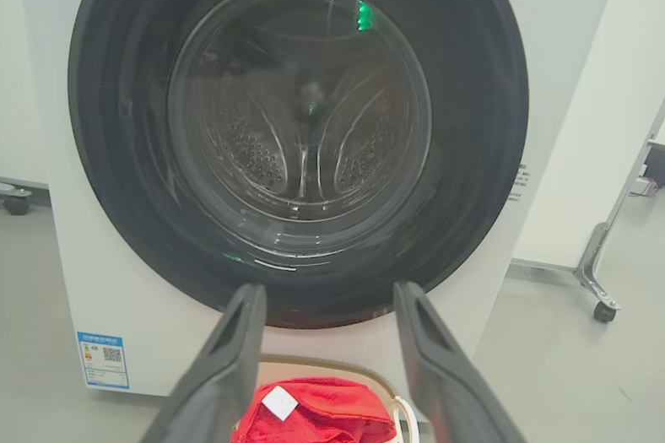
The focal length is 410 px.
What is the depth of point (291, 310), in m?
0.54
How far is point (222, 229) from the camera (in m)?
0.53
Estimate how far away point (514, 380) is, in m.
0.94
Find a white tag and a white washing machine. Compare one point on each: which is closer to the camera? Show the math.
White tag: at (278, 400), depth ≈ 43.6 cm
White washing machine: at (305, 77), depth ≈ 49.0 cm
Comparison: 43.6 < 49.0
Closer: white tag
